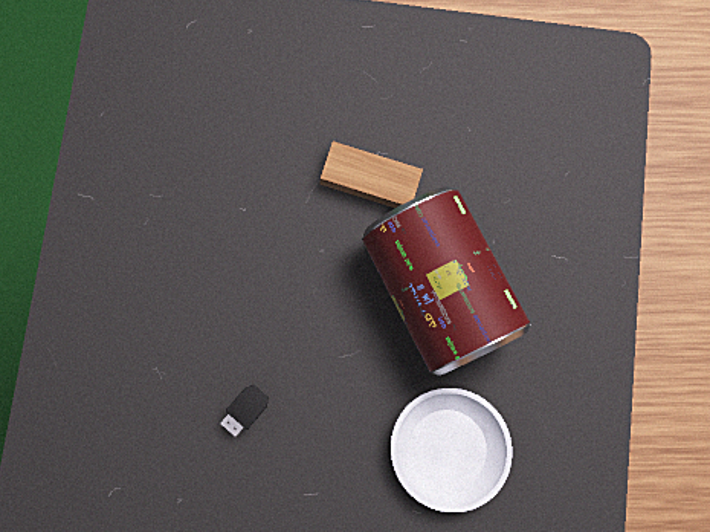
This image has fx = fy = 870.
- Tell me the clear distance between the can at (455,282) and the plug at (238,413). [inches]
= 4.2
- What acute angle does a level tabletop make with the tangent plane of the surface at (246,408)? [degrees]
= 0
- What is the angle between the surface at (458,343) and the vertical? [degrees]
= 60
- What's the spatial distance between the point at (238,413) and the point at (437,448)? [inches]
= 5.5
